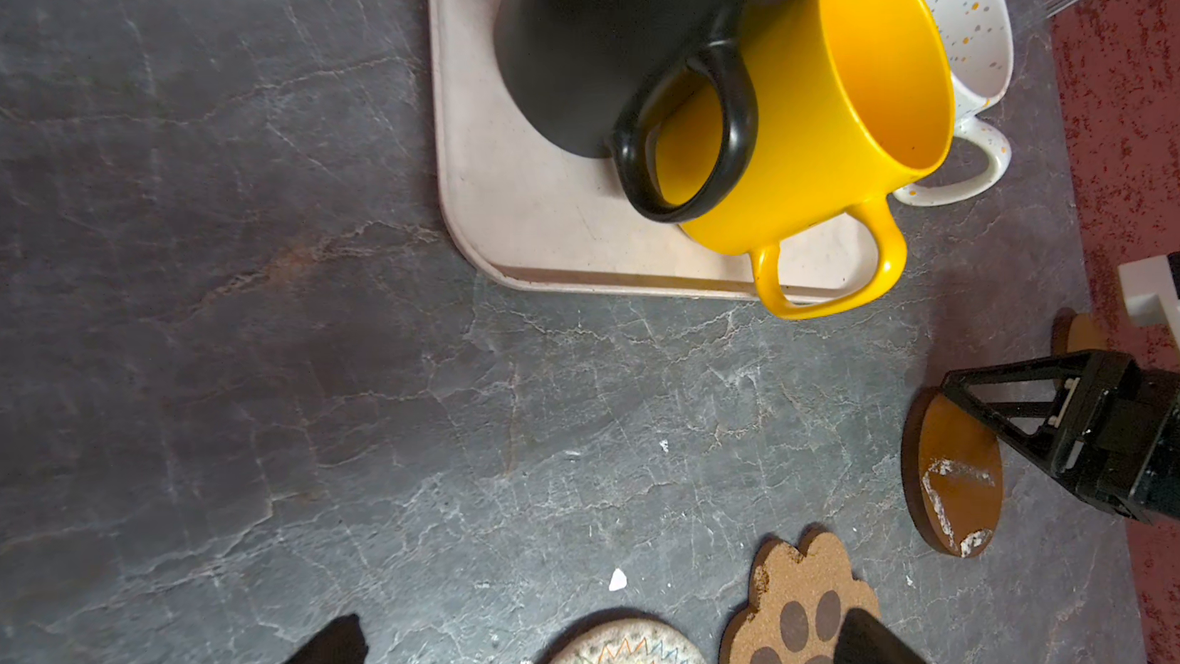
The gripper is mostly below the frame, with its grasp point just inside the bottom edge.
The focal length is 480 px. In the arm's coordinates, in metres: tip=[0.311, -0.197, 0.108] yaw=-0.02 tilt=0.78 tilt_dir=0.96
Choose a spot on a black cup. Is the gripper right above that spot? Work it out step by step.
Black cup: pixel (617, 13)
Spot straight below the gripper: (467, 549)
Offset right in the picture: about 0.022 m
Offset up in the picture: about 0.160 m
Picture right, in the arm's axes = (cos(yaw), sin(yaw)) = (cos(-0.02), sin(-0.02)) = (1.000, -0.020)
Picture up, in the arm's axes = (-sin(yaw), cos(yaw)) = (0.020, 1.000)
Move = offset right * picture right + offset up * picture up = 0.022 * (1.000, -0.020) + 0.160 * (0.020, 1.000) = (0.025, 0.160) m
New position = tip + move = (0.311, -0.197) + (0.025, 0.160) = (0.336, -0.037) m
Length of the move = sqrt(0.025^2 + 0.160^2) = 0.162 m
Lined up (within 0.02 m)? 0.162 >= 0.02, so no
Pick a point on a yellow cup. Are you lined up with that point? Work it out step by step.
Yellow cup: pixel (859, 7)
Spot straight below the gripper: (467, 549)
Offset right in the picture: about 0.122 m
Offset up in the picture: about 0.193 m
Picture right, in the arm's axes = (cos(yaw), sin(yaw)) = (cos(-0.02), sin(-0.02)) = (1.000, -0.020)
Picture up, in the arm's axes = (-sin(yaw), cos(yaw)) = (0.020, 1.000)
Move = offset right * picture right + offset up * picture up = 0.122 * (1.000, -0.020) + 0.193 * (0.020, 1.000) = (0.126, 0.191) m
New position = tip + move = (0.311, -0.197) + (0.126, 0.191) = (0.437, -0.006) m
Length of the move = sqrt(0.126^2 + 0.191^2) = 0.229 m
Lined up (within 0.02 m)? 0.229 >= 0.02, so no
